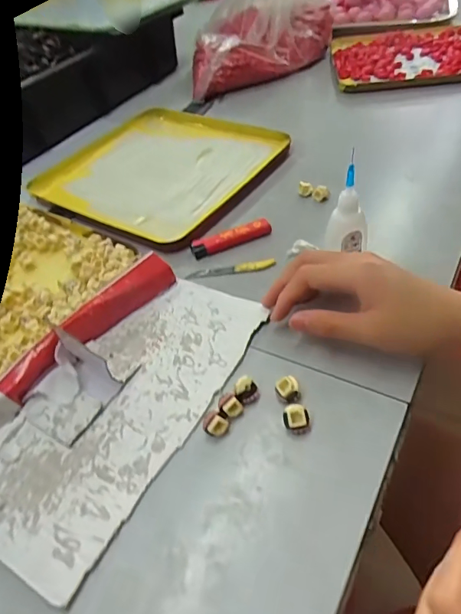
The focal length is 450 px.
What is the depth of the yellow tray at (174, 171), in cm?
53.8
